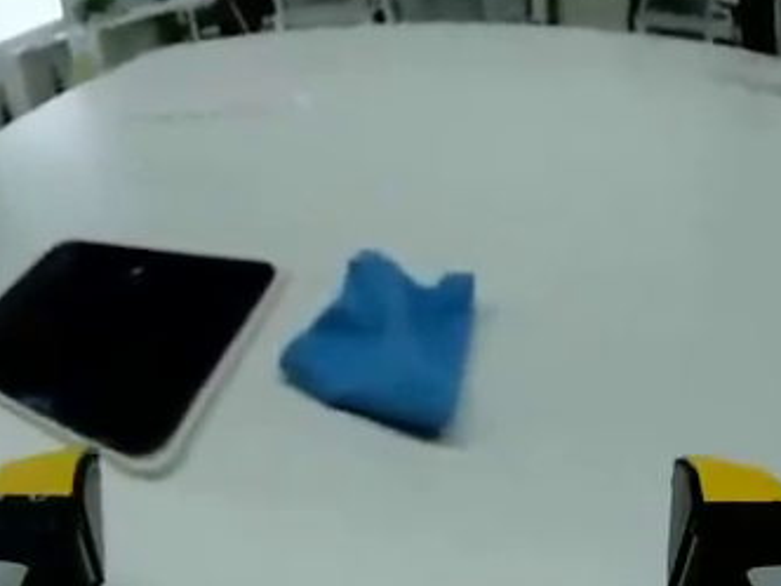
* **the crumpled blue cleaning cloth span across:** 3.2 in
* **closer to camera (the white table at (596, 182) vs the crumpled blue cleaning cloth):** The crumpled blue cleaning cloth
